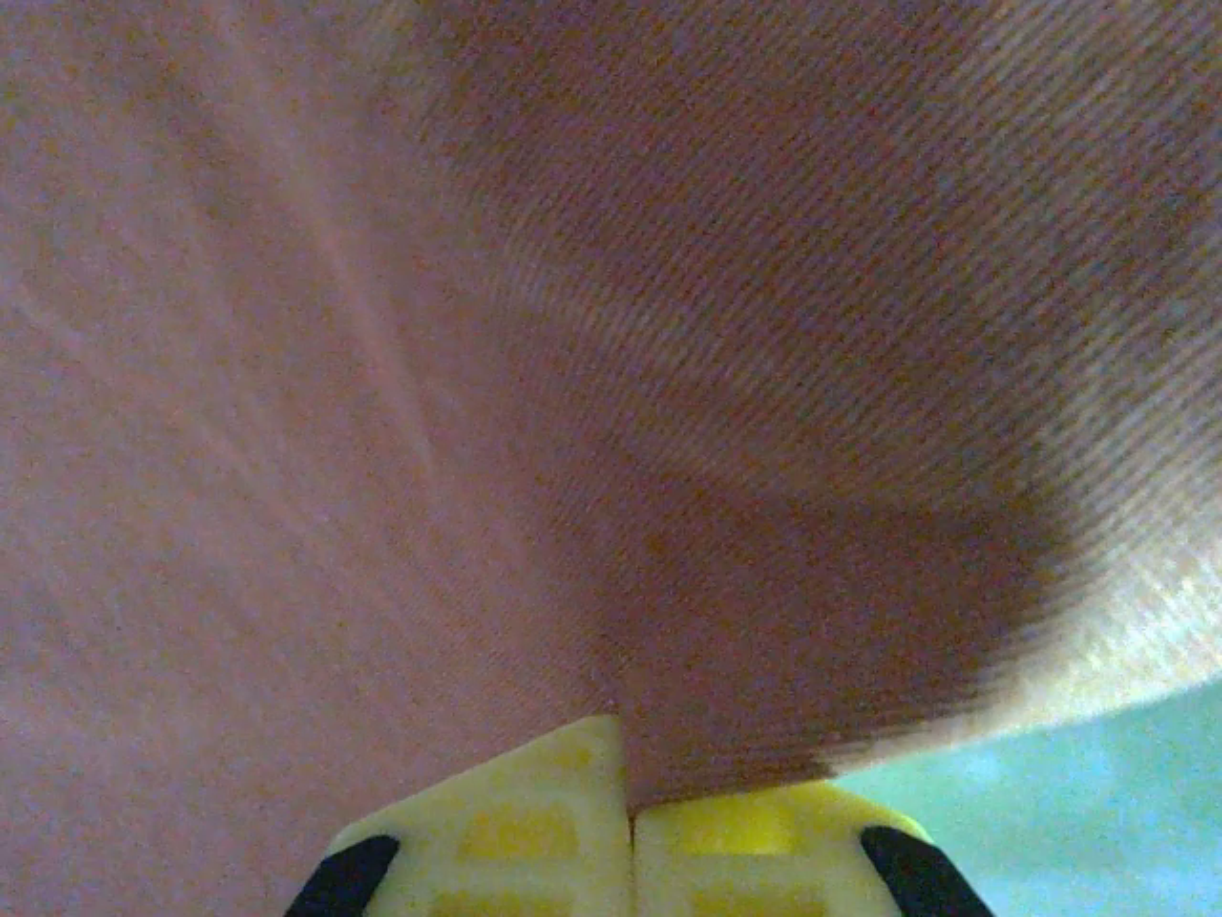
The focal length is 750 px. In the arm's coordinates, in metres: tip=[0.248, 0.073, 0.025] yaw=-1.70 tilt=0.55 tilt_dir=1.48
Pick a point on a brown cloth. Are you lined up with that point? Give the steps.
Brown cloth: at (573, 383)
Going straight down, the gripper lands at: (663, 707)
Gap right in the image ≈ -0.013 m
Gap up in the image ≈ 0.044 m
Image right, in the arm's axes = (cos(yaw), sin(yaw)) = (cos(-1.70), sin(-1.70)) = (-0.129, -0.992)
Image up, in the arm's axes = (-sin(yaw), cos(yaw)) = (0.992, -0.129)
Move = gap right × image right + gap up × image up = -0.013 × (-0.129, -0.992) + 0.044 × (0.992, -0.129) = (0.045, 0.007) m
Goal = tip + move = (0.248, 0.073) + (0.045, 0.007) = (0.293, 0.080) m
Length of the move = √(0.045² + 0.007²) = 0.046 m
Lined up (within 0.02 m)? 0.046 ≥ 0.02, so no
